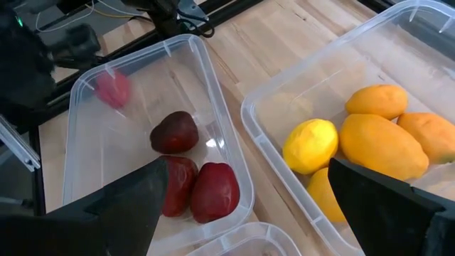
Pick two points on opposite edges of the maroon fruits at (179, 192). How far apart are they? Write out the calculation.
Actual size ≈ 7.9 cm
Opposite edges: (179, 157), (180, 214)
Size in the image = √((180 - 179)² + (214 - 157)²) = 57 px
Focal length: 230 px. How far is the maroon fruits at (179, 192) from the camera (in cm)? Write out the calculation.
Depth = focal length × actual size / size in the image = 230 × 7.9 / 57 = 31.9 cm
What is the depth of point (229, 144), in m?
0.227
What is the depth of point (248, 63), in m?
0.460
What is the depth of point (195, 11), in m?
0.525
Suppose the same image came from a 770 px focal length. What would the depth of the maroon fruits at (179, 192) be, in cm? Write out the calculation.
Depth = focal length × actual size / size in the image = 770 × 7.9 / 57 = 106.7 cm
